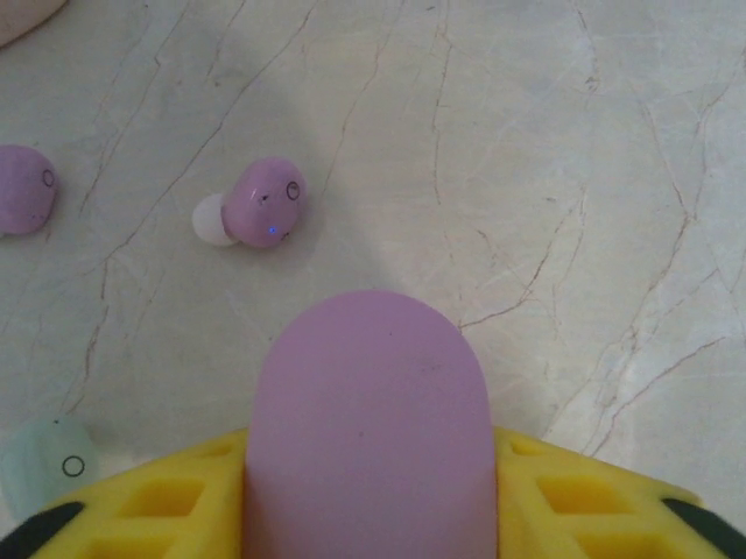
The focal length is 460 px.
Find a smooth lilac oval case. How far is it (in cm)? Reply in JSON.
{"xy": [371, 453], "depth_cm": 6.9}
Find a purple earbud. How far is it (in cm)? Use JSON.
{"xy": [258, 214], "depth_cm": 10.0}
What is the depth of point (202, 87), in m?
0.13
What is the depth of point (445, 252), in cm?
10.9
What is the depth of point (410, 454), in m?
0.07
